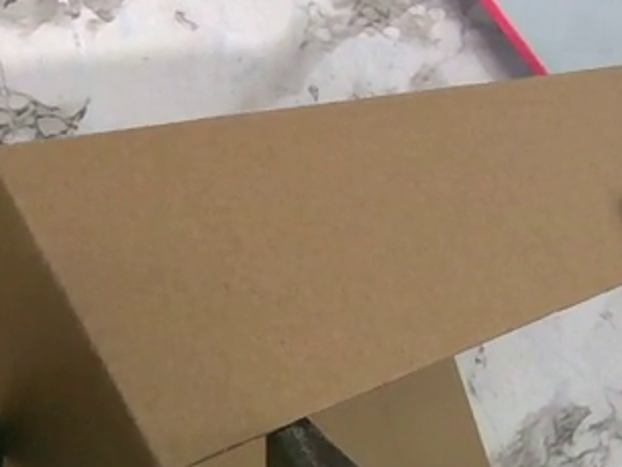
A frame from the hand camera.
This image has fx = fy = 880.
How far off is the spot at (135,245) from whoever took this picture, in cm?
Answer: 14.8 cm
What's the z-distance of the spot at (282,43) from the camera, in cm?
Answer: 44.7 cm
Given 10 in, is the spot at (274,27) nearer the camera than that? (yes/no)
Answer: No
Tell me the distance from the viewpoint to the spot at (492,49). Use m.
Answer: 0.572 m
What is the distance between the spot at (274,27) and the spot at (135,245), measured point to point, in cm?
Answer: 31.5 cm
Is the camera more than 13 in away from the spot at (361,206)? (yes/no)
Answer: No
